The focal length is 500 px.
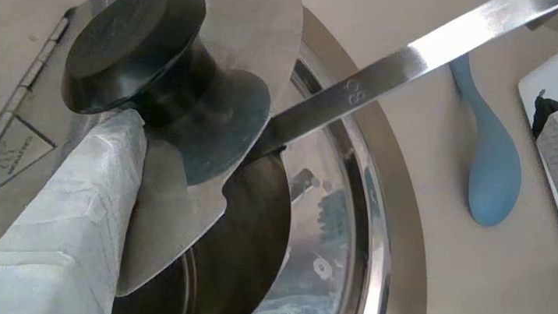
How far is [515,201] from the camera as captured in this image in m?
0.31

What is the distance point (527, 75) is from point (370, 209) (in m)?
0.23

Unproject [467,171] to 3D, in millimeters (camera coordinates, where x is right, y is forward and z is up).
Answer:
(122, 318, -9)

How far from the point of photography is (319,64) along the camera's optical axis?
270mm

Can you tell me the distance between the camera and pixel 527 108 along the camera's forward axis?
0.37 meters

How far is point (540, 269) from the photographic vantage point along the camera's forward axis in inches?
12.45

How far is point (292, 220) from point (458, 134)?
154 millimetres

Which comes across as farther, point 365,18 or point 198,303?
point 365,18

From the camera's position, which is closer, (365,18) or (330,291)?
(330,291)

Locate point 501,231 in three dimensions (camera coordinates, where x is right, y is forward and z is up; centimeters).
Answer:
(14.2, 31.3, -4.7)

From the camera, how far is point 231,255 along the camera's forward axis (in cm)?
21.3

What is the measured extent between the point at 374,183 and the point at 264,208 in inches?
2.64

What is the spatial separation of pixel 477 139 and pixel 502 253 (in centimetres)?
7.7

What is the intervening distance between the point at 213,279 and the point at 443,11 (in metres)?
0.26

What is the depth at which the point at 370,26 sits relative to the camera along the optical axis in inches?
12.22

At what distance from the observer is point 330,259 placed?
23.4cm

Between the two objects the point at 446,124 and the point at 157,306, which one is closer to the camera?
the point at 157,306

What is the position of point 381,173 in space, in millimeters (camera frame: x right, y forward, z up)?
(57, 276, -9)

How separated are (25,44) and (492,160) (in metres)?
0.26

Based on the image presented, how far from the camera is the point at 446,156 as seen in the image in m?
0.31

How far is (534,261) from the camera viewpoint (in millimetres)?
316
